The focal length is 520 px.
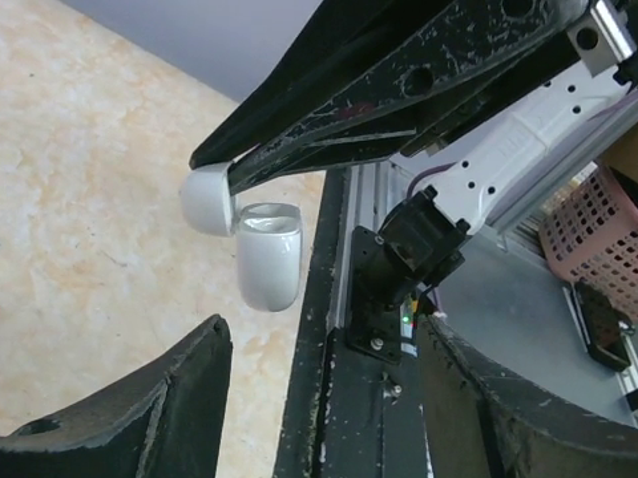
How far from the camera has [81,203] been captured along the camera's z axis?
48.6 cm

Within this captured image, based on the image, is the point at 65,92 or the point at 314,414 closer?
the point at 314,414

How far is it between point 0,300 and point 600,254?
84.6 centimetres

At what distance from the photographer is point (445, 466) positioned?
0.363 ft

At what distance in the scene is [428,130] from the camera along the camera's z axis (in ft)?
0.626

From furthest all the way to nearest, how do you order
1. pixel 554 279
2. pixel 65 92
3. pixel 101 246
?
pixel 554 279, pixel 65 92, pixel 101 246

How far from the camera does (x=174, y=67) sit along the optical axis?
2.383ft

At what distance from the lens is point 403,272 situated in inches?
22.12

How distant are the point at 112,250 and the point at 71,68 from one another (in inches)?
10.37

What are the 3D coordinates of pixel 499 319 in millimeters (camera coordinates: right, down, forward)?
(256, 115, 731)

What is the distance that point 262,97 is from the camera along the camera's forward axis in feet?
0.540

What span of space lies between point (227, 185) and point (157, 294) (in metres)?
0.327

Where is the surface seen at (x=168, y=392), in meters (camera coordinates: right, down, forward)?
(-0.026, 0.027, 0.090)

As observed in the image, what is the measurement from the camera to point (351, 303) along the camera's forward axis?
0.578 meters

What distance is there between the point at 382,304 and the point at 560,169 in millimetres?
429

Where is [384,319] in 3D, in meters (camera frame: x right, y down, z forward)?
(0.075, 0.092, 0.591)

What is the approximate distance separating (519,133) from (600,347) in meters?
0.483

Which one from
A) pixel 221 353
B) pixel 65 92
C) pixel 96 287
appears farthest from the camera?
pixel 65 92

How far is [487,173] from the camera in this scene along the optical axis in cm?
49.6

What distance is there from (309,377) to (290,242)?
37.7cm

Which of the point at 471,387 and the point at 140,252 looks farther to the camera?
the point at 140,252

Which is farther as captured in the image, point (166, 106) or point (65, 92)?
point (166, 106)

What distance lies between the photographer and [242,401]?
43.9 centimetres
